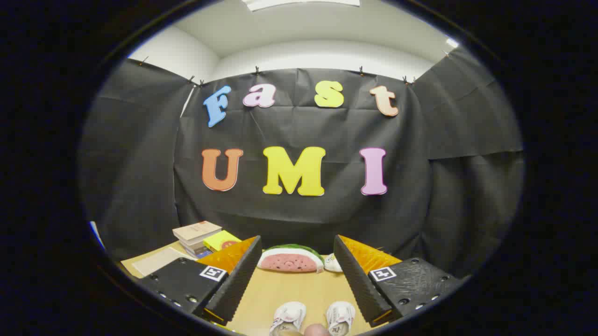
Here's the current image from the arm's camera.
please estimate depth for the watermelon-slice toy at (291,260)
50.9 centimeters
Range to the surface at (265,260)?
50.8 centimeters
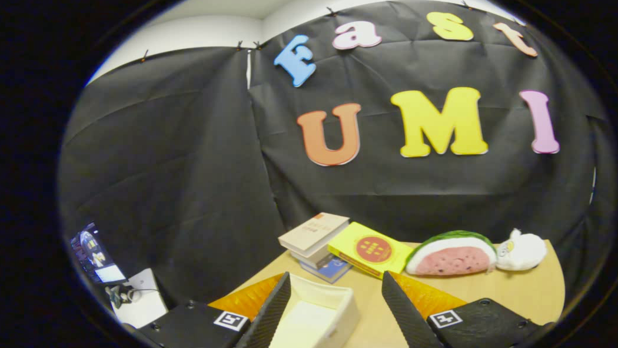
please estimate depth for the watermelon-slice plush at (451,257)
36.8 centimeters
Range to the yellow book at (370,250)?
54.6 centimeters
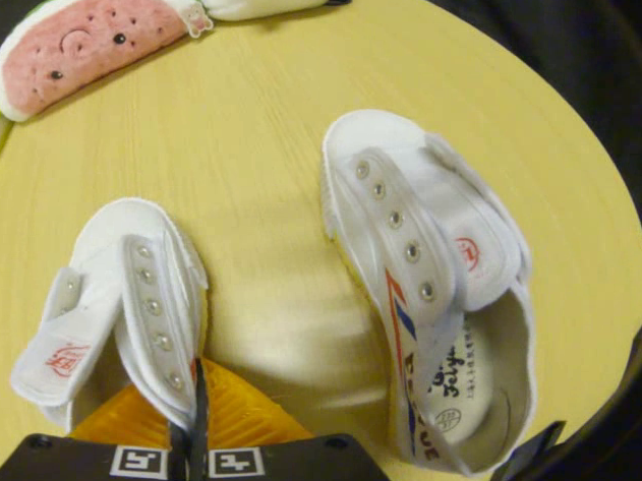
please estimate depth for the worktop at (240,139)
24.5 centimeters
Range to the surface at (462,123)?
24.6 centimeters
